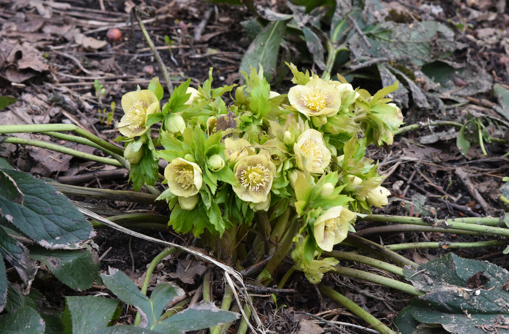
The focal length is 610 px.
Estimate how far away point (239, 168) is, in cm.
60.3
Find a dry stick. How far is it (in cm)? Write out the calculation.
Pixel: (153, 51)
Edges: (134, 7), (172, 92)
Apparent span = √((172 - 134)² + (92 - 7)²) = 93 px
Real span ≈ 13.4 cm
Distance = focal length × real span / apparent span = 610 × 13.4 / 93 = 87.9 cm
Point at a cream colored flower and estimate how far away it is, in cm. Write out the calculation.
Pixel: (315, 98)
Edges: (288, 95), (340, 101)
Apparent span = √((340 - 288)² + (101 - 95)²) = 52 px
Real span ≈ 5.6 cm
Distance = focal length × real span / apparent span = 610 × 5.6 / 52 = 65.7 cm
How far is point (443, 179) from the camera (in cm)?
96.5
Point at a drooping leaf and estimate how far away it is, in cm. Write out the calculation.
Pixel: (69, 265)
Edges: (30, 250), (98, 277)
Apparent span = √((98 - 30)² + (277 - 250)²) = 73 px
Real span ≈ 8.0 cm
Distance = focal length × real span / apparent span = 610 × 8.0 / 73 = 66.8 cm
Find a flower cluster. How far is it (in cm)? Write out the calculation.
Pixel: (263, 157)
Edges: (120, 139), (377, 165)
Apparent span = √((377 - 120)² + (165 - 139)²) = 258 px
Real span ≈ 26.8 cm
Distance = focal length × real span / apparent span = 610 × 26.8 / 258 = 63.4 cm
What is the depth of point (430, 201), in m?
0.919
